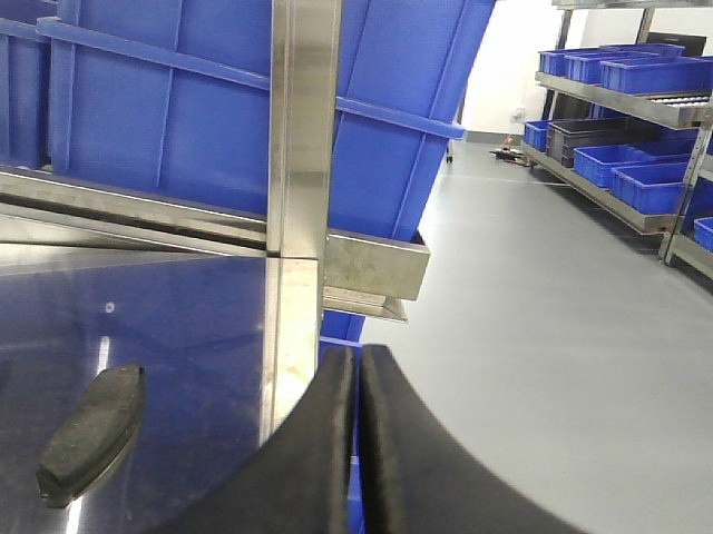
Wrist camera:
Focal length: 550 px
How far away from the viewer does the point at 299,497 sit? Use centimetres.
around 6.3 centimetres
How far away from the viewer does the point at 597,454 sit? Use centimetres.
around 163.5 centimetres
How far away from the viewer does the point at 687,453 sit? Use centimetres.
around 166.6 centimetres
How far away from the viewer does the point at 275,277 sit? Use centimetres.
around 56.3 centimetres
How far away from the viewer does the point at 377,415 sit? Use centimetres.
around 8.7 centimetres
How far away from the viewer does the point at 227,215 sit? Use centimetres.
around 64.3 centimetres
